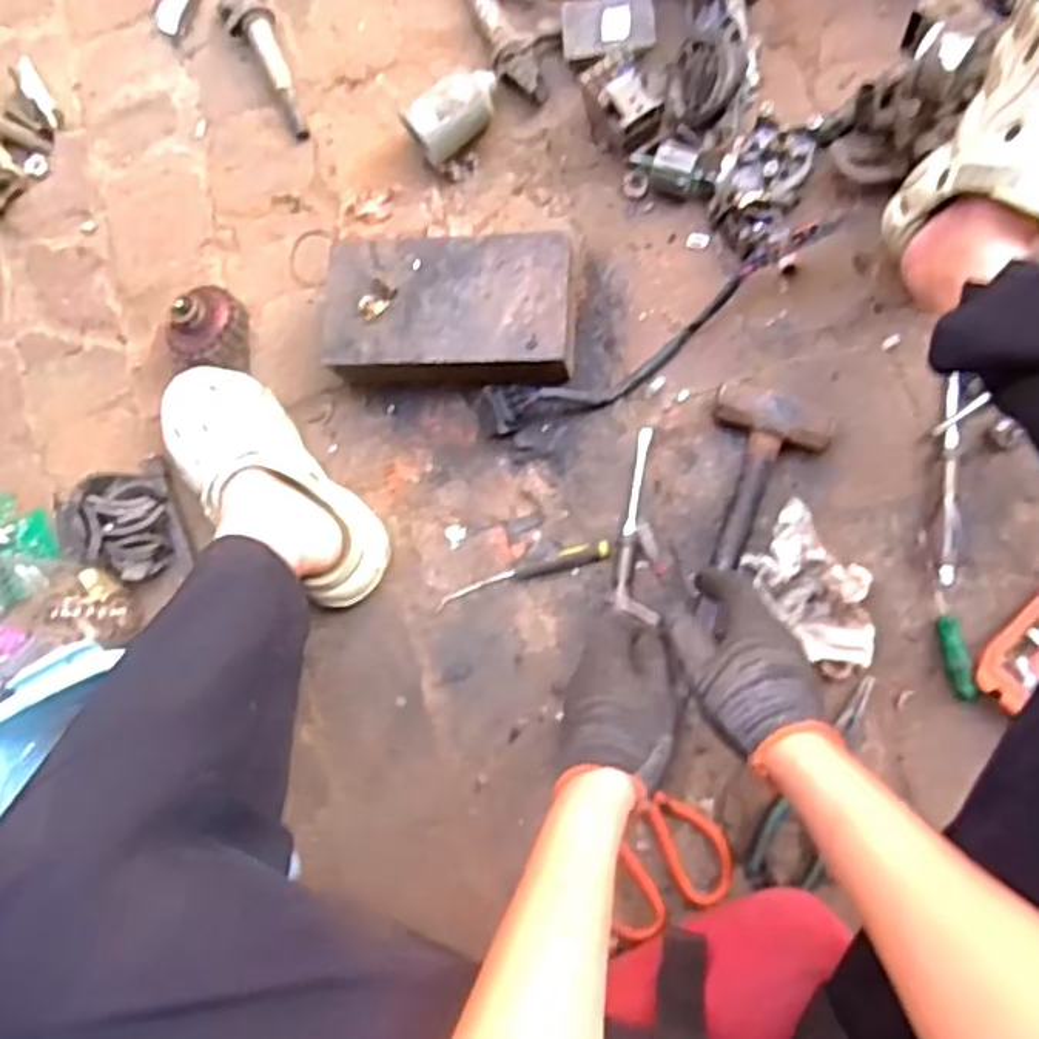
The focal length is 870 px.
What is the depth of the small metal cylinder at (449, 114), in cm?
81.7
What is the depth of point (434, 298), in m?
0.771
